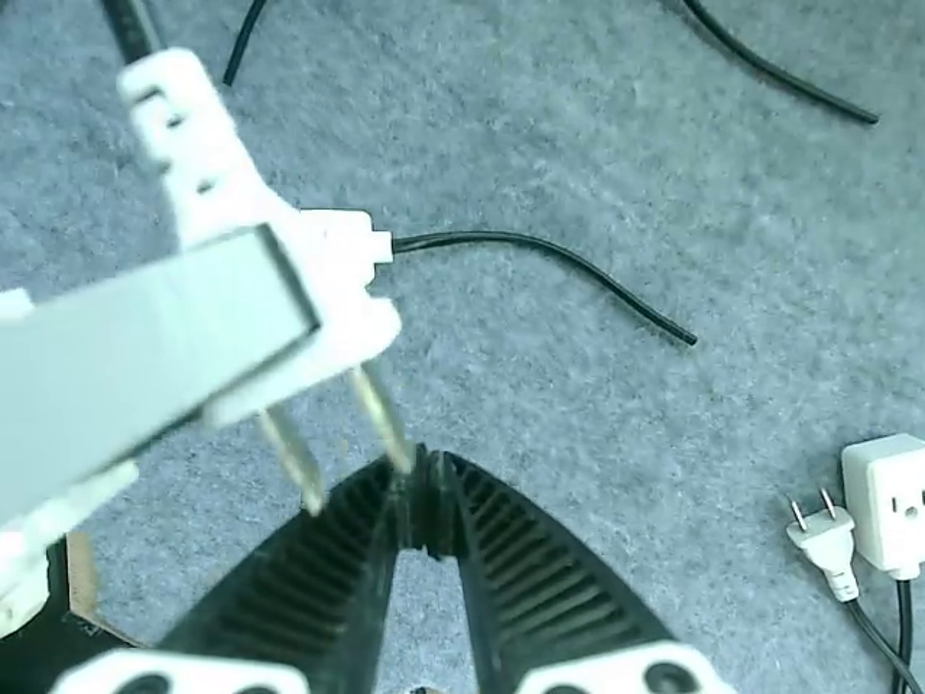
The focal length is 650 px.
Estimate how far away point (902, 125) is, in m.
0.25
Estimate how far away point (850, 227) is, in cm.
25.7
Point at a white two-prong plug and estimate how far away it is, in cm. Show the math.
Position in the image: (824, 535)
Edges: (810, 560), (853, 526)
Size in the image = √((853 - 810)² + (560 - 526)²) = 55 px
Physical size ≈ 2.2 cm
Depth = focal length · physical size / size in the image = 650 · 2.2 / 55 = 26.0 cm
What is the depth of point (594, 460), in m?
0.27
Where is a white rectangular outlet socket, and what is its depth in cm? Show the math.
Position in the image: (885, 469)
Edges: (883, 438), (883, 570)
Size in the image = 570 - 438 = 132 px
Physical size ≈ 5.2 cm
Depth = focal length · physical size / size in the image = 650 · 5.2 / 132 = 25.6 cm
